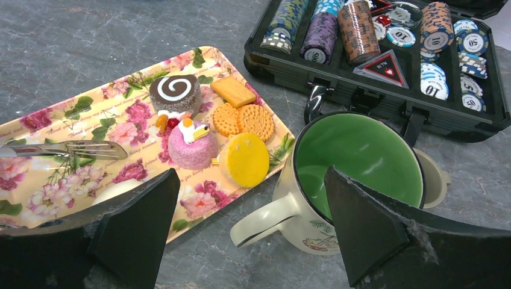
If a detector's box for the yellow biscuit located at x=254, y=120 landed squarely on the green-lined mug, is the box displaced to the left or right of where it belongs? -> Right
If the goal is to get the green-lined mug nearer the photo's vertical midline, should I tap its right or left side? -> Right
